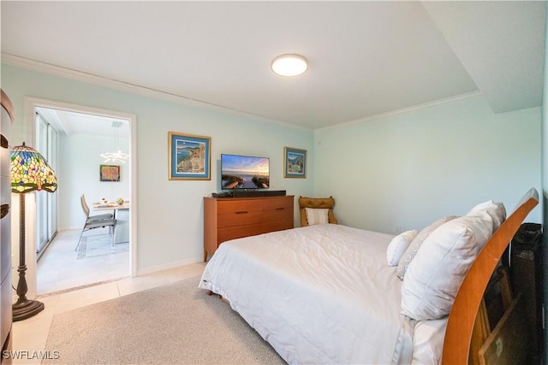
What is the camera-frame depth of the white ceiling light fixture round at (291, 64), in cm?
217.4
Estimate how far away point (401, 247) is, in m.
1.66
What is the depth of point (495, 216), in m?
1.42
